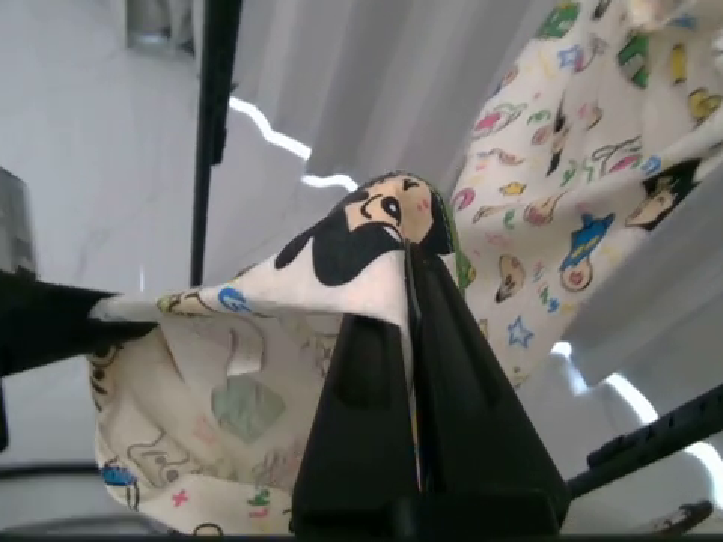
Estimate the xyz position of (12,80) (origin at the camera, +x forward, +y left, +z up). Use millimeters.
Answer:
(1376, 1011, 553)

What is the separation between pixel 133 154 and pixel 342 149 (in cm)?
59.2

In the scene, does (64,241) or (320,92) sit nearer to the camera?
(64,241)

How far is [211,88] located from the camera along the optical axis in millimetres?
648

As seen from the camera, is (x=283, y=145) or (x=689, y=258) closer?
(x=689, y=258)

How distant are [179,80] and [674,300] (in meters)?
1.581

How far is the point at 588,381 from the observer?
52.50 inches

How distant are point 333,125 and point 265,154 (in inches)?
10.02

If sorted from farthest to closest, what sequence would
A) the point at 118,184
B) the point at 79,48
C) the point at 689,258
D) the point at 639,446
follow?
the point at 79,48 → the point at 118,184 → the point at 689,258 → the point at 639,446

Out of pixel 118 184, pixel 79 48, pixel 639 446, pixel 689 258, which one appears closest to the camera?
pixel 639 446

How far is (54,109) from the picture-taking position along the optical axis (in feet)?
4.456

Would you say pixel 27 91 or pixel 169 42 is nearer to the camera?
pixel 27 91

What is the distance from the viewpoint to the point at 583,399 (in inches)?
51.18

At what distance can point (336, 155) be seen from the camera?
1467 mm

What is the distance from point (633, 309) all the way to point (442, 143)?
24.73 inches

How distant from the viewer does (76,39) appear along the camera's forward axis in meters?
1.573

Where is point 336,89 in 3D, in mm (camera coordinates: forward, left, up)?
(1328, 69, 498)

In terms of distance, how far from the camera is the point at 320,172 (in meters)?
1.503

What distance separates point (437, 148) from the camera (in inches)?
50.42

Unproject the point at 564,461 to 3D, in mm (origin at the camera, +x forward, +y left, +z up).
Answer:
(1171, -488, -460)

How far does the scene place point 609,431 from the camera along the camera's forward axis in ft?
4.147

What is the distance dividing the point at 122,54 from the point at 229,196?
707 mm

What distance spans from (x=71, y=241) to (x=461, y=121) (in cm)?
97.5
